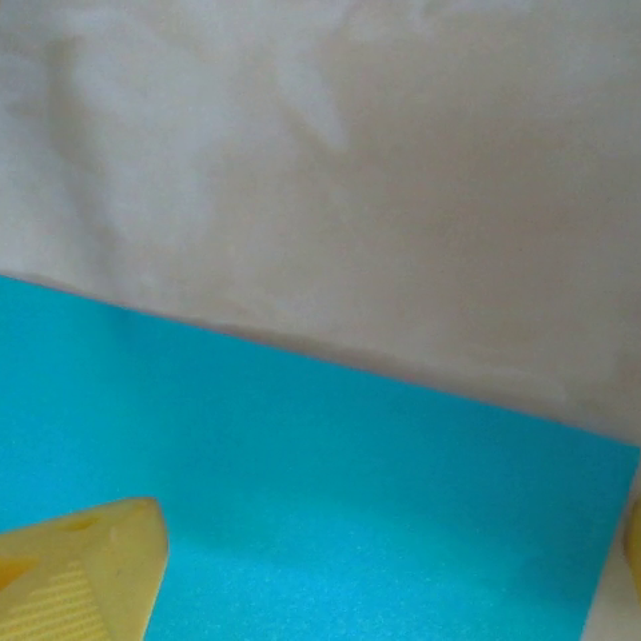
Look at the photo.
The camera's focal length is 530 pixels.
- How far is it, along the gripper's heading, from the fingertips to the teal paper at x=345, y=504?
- 0.6 centimeters
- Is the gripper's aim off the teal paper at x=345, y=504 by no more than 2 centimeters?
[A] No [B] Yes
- B
